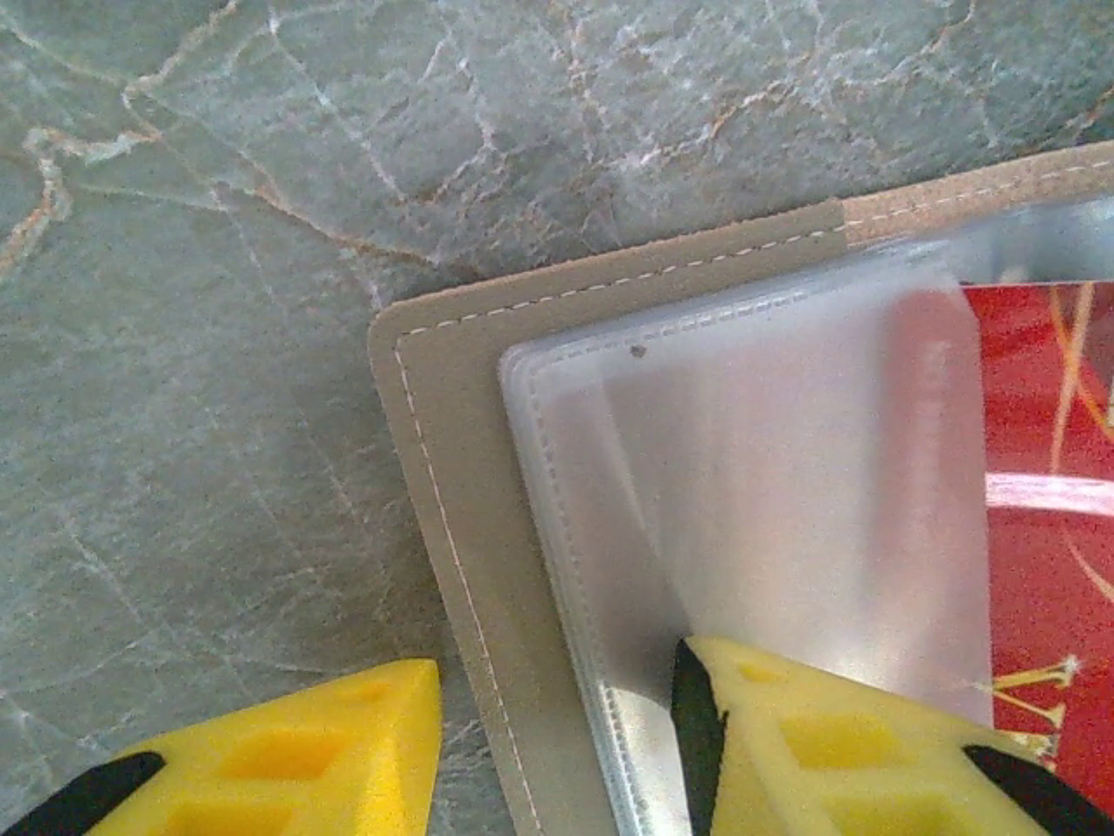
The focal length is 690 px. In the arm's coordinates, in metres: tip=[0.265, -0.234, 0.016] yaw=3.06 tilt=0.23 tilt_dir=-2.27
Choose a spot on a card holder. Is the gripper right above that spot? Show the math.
Card holder: at (456, 523)
Where the gripper would land: (553, 654)
Gap right in the picture ≈ -0.013 m
Gap up in the picture ≈ 0.021 m
Picture right, in the arm's axes = (cos(yaw), sin(yaw)) = (cos(3.06), sin(3.06)) = (-0.997, 0.082)
Picture up, in the arm's axes = (-sin(yaw), cos(yaw)) = (-0.082, -0.997)
Move = gap right × picture right + gap up × picture up = -0.013 × (-0.997, 0.082) + 0.021 × (-0.082, -0.997) = (0.011, -0.022) m
New position = tip + move = (0.265, -0.234) + (0.011, -0.022) = (0.276, -0.256) m
Distance to move = √(0.011² + (-0.022)²) = 0.025 m
Lined up (within 0.02 m)? 0.025 ≥ 0.02, so no
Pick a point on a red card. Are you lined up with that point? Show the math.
Red card: at (1045, 559)
Where the gripper would land: (553, 654)
Gap right in the picture ≈ 0.072 m
Gap up in the picture ≈ 0.011 m
Picture right, in the arm's axes = (cos(yaw), sin(yaw)) = (cos(3.06), sin(3.06)) = (-0.997, 0.082)
Picture up, in the arm's axes = (-sin(yaw), cos(yaw)) = (-0.082, -0.997)
Move = gap right × picture right + gap up × picture up = 0.072 × (-0.997, 0.082) + 0.011 × (-0.082, -0.997) = (-0.073, -0.005) m
New position = tip + move = (0.265, -0.234) + (-0.073, -0.005) = (0.192, -0.239) m
Distance to move = √((-0.073)² + (-0.005)²) = 0.073 m
Lined up (within 0.02 m)? 0.073 ≥ 0.02, so no
